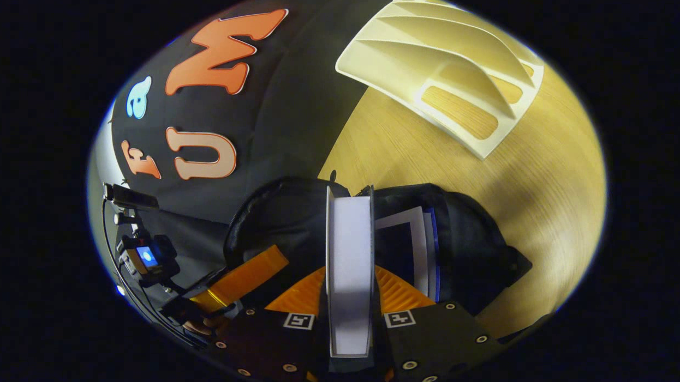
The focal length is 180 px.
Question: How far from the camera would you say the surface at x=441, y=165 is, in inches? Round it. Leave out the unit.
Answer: 10

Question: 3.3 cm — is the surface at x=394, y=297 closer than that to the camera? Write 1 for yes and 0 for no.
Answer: 0

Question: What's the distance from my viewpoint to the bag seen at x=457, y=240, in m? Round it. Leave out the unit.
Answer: 0.18

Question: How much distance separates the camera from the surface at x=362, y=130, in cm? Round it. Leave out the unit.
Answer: 50

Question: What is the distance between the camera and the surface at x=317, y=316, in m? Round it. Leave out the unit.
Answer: 0.07

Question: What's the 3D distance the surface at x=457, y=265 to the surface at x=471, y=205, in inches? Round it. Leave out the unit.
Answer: 4

